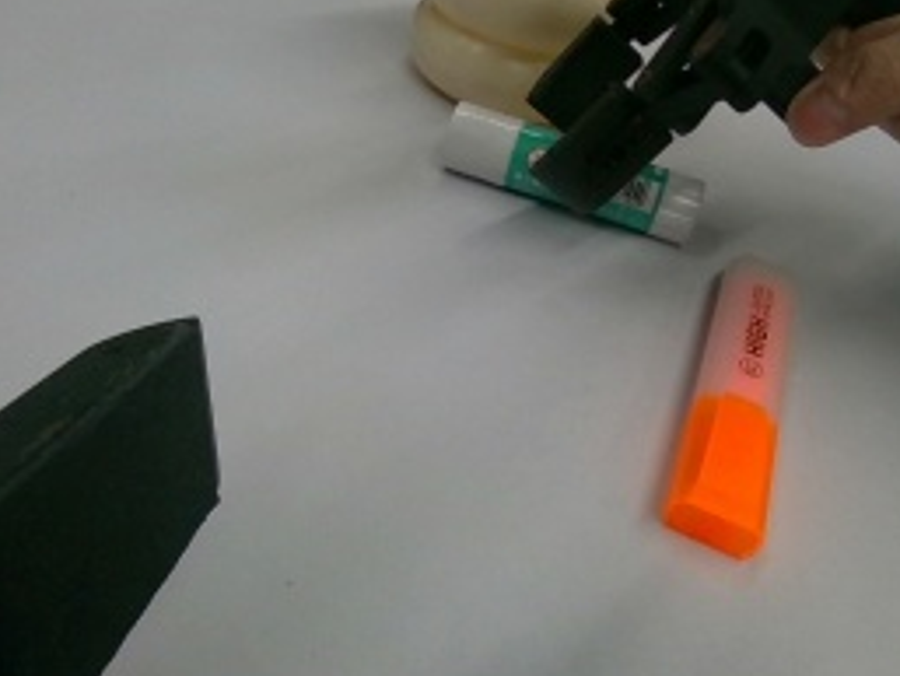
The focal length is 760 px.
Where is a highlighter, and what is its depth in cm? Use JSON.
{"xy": [730, 439], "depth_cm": 20.0}
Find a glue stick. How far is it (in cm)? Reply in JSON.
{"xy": [495, 145], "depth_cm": 28.2}
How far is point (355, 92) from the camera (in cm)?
32.7
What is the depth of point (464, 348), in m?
0.224
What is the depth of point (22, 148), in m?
0.250
